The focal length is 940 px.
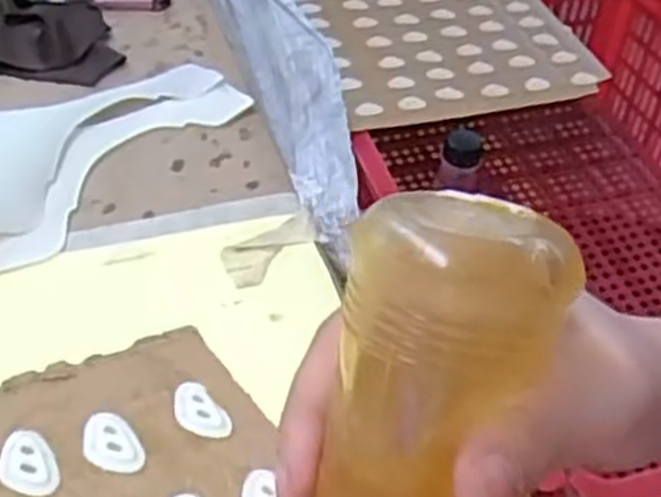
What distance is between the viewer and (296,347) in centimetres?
37.1

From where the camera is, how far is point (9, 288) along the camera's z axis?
0.370 metres

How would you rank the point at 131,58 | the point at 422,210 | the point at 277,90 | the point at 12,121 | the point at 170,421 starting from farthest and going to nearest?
the point at 277,90, the point at 131,58, the point at 12,121, the point at 170,421, the point at 422,210

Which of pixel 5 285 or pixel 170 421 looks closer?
pixel 170 421

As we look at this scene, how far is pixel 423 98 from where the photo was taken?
0.831 m

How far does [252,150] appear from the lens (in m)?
0.439

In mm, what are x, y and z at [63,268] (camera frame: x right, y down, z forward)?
(-108, 8, 380)

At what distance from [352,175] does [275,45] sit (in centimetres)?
11.7

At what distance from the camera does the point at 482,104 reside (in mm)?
836

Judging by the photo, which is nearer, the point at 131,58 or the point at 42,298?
the point at 42,298

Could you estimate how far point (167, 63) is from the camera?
0.486 m

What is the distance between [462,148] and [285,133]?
13.8 centimetres

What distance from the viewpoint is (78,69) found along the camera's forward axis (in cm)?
46.9

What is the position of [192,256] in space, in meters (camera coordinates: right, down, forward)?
(-0.057, 0.003, 0.390)

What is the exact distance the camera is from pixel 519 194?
1.019 meters

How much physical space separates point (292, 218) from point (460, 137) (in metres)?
0.339

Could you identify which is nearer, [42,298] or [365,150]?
[42,298]

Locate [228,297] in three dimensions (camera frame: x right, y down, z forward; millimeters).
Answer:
(-41, 19, 378)

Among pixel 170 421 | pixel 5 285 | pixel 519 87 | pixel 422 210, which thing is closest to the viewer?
pixel 422 210

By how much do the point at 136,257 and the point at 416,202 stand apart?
20.3 centimetres

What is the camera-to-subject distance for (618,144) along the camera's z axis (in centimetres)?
107.4

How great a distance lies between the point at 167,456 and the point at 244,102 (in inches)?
7.96

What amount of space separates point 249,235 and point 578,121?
780 millimetres
